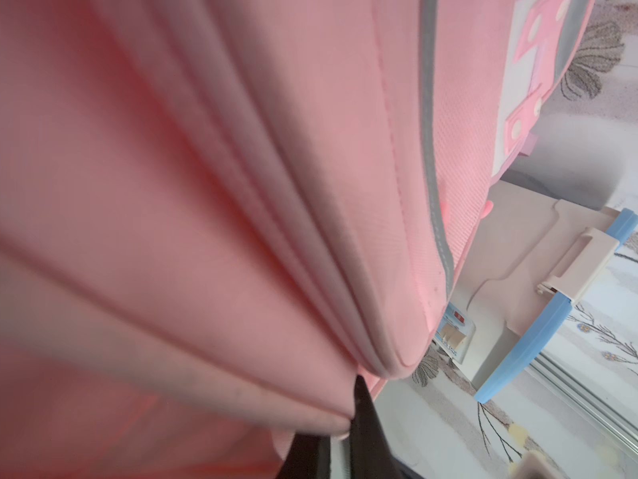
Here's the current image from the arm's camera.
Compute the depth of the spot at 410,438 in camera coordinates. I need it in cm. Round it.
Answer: 64 centimetres
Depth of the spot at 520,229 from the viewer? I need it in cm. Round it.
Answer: 35 centimetres
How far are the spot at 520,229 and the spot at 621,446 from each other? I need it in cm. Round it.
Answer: 60 centimetres
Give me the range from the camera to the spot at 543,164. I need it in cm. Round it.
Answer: 41 centimetres
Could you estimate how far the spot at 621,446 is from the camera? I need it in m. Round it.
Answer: 0.53 metres
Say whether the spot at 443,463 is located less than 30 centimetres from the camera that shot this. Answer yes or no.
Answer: no
